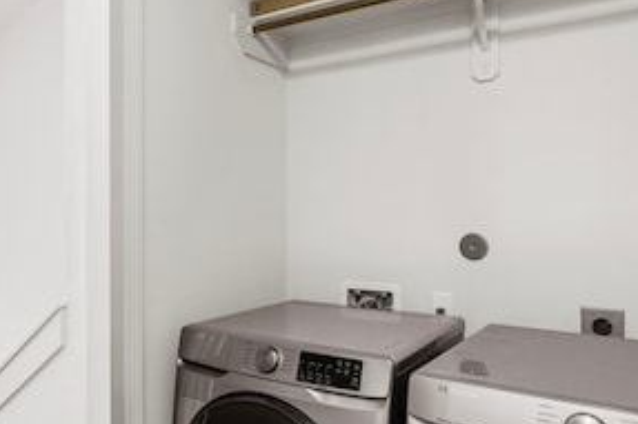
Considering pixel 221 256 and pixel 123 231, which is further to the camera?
pixel 221 256

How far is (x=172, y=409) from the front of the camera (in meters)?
1.36

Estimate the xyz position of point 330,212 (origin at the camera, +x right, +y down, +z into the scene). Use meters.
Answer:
(0.02, 0.00, 1.84)

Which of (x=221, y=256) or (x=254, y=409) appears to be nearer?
(x=254, y=409)

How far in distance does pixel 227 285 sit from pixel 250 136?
0.47 metres

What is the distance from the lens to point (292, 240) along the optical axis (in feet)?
6.22

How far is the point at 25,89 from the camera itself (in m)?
3.27

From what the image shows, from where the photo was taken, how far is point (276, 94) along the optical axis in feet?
6.08

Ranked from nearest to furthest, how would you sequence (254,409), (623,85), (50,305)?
(254,409)
(623,85)
(50,305)

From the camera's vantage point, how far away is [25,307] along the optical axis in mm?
3266

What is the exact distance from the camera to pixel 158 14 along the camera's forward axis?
1.35m

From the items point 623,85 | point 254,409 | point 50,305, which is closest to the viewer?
point 254,409

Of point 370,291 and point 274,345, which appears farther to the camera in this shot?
point 370,291

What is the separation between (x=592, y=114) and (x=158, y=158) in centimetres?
112

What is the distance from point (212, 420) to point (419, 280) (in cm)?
78

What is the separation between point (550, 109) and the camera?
157 centimetres

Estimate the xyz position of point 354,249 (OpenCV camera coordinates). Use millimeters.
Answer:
(94, 123, 1800)

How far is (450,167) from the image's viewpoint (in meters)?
1.68

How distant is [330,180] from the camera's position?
185 centimetres

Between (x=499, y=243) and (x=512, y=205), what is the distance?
4.3 inches

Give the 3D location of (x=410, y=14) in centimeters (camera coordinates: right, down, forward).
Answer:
(25, -59, 171)

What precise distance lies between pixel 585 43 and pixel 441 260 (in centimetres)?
68

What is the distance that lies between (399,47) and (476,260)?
2.25 ft
